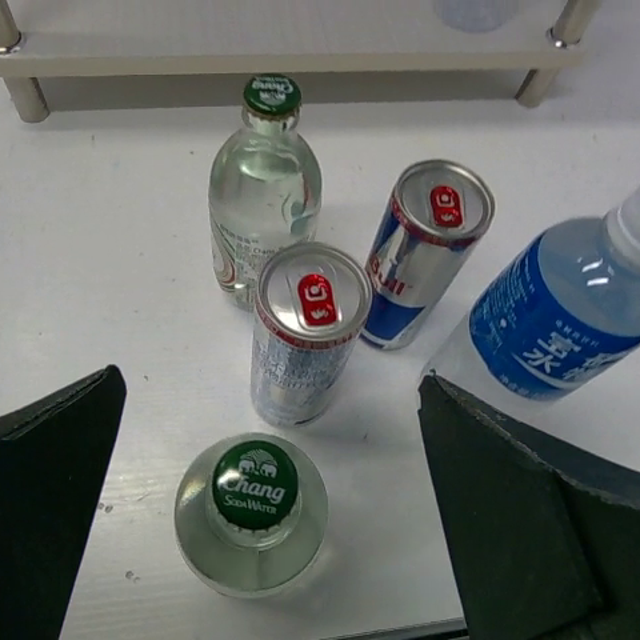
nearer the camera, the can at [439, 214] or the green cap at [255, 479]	The green cap
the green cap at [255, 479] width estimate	26 millimetres
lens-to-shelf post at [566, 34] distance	441 millimetres
